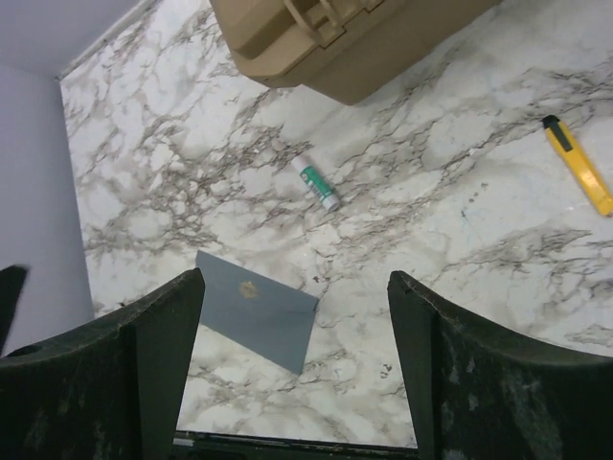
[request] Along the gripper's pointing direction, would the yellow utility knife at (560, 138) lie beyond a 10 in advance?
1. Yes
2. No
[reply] 2
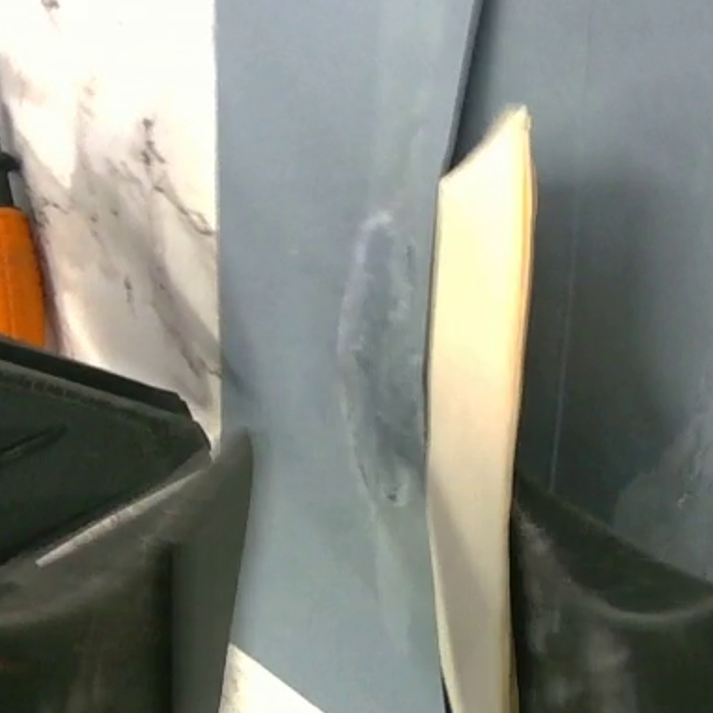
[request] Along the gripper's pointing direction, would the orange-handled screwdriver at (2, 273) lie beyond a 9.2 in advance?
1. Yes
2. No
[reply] 2
